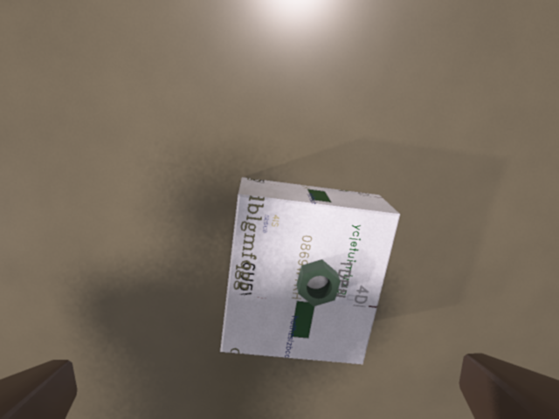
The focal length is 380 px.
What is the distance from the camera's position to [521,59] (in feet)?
0.569

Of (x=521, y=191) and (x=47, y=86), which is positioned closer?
(x=47, y=86)

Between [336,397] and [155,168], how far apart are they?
6.58 inches

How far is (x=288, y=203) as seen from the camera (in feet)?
0.513

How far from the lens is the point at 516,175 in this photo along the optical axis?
0.190 metres

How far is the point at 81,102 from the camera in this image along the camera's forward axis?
0.561 feet

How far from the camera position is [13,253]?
0.191 meters

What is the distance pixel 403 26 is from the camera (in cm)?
16.7

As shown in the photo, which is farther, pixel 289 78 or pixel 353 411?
pixel 353 411

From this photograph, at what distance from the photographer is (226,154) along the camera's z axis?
0.593 ft

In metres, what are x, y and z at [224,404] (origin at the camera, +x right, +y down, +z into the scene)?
(-0.032, 0.115, 0.225)

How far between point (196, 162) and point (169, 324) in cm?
9.0

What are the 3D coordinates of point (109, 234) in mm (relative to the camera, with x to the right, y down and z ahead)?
(-84, 12, 190)

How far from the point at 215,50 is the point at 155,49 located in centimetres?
2.6

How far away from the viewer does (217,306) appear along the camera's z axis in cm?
20.5

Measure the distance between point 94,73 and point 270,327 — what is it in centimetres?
13.7

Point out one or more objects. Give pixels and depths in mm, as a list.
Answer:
- box [277, 257]: 164 mm
- nut [319, 292]: 165 mm

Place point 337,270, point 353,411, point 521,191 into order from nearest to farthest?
point 337,270
point 521,191
point 353,411
